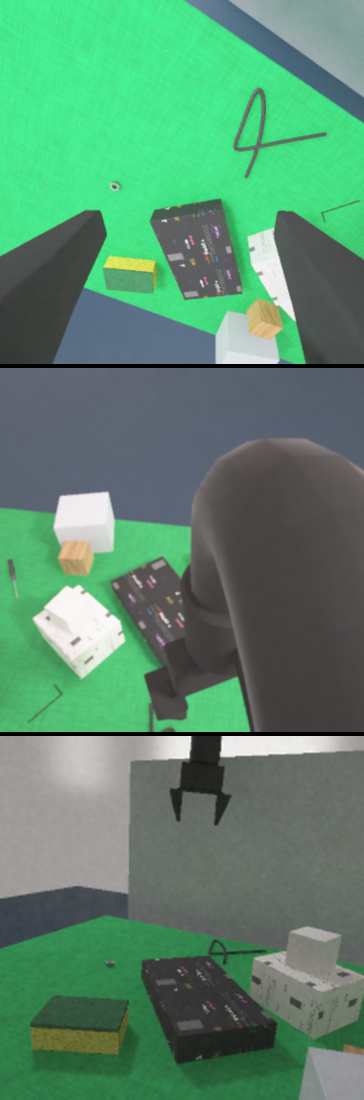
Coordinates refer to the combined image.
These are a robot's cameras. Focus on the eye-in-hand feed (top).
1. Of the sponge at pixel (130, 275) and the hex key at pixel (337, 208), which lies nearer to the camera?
the hex key
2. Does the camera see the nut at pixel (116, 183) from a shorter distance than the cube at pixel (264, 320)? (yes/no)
yes
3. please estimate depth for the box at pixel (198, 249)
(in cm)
47.7 cm
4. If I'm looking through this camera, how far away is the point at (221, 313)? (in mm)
637 mm
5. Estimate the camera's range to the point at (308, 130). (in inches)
14.5 in
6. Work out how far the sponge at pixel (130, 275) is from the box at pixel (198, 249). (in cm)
17.4 cm
